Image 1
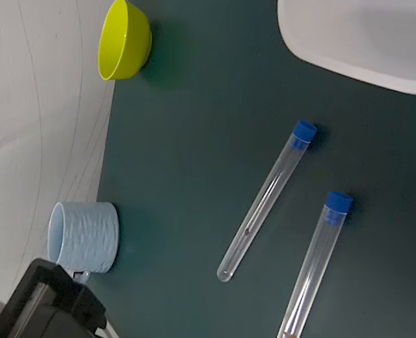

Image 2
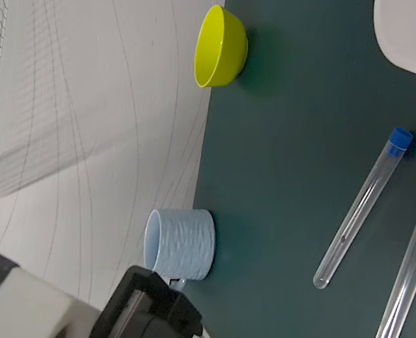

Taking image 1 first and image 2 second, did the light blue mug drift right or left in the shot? Right
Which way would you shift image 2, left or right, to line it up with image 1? Left
